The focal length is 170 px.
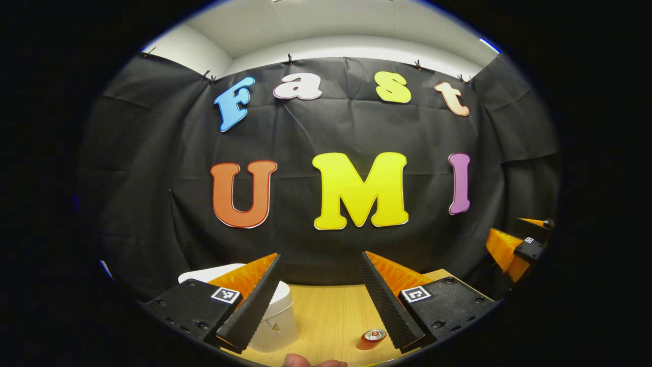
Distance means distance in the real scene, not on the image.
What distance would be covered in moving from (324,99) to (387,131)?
0.304 meters

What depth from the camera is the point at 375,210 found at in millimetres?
546

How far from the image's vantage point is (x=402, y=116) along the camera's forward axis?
584 millimetres

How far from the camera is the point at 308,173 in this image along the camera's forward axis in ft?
1.877

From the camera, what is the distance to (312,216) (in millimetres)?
558

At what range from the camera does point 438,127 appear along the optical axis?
55.1 centimetres

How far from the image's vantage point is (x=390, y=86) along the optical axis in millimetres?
599

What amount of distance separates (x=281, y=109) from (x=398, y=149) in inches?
20.22

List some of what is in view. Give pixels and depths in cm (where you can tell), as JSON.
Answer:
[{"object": "bin", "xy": [277, 318]}, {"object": "desk", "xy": [331, 310], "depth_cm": 42.9}, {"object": "can", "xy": [373, 336]}]

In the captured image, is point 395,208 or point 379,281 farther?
point 395,208

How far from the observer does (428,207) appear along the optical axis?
52.5 cm

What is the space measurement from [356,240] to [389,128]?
1.660 ft

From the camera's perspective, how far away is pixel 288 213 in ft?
1.856

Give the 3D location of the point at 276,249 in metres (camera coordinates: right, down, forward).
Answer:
(-0.182, 0.268, 0.557)

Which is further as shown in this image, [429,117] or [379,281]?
[429,117]

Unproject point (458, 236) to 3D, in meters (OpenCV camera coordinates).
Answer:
(0.613, 0.254, 0.522)

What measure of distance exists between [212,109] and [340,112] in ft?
2.255
